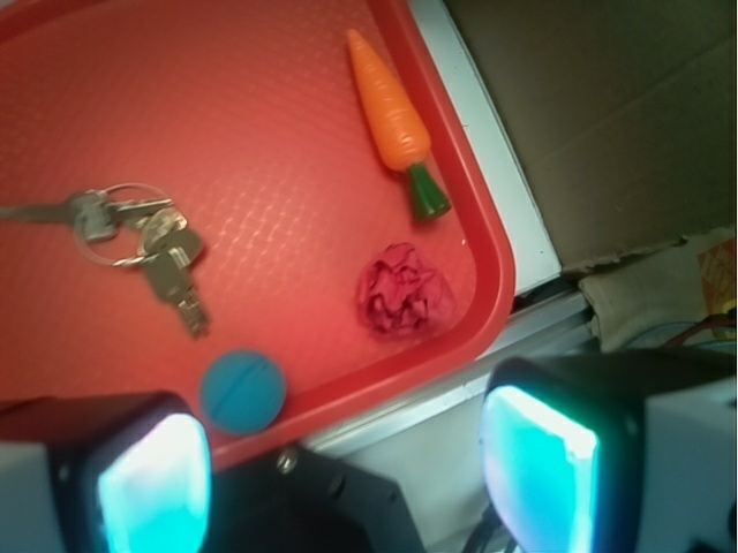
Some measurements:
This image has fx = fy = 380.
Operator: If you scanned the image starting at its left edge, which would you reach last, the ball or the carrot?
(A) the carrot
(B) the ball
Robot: (A)
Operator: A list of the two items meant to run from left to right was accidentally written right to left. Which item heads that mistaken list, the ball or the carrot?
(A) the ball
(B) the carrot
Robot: (B)
